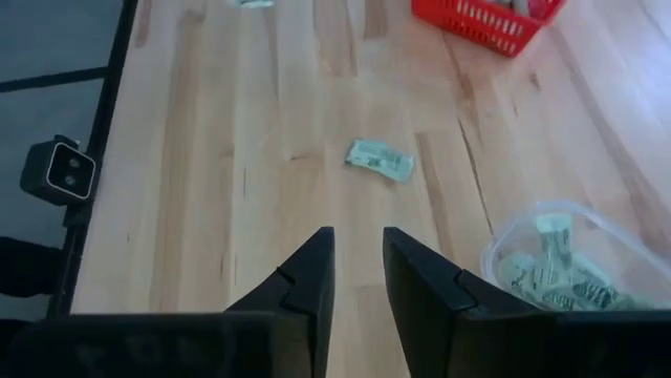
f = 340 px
(1) For the next grasp on the pale green packet at pixel [371, 155], shift left or shift right? Return JSON.
Solution: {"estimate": "right"}
(2) The pale green packet at pixel [371, 155]: how far in front of the fingers, along the direction the hand points in centimeters? Return JSON.
Solution: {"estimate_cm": 21.1}
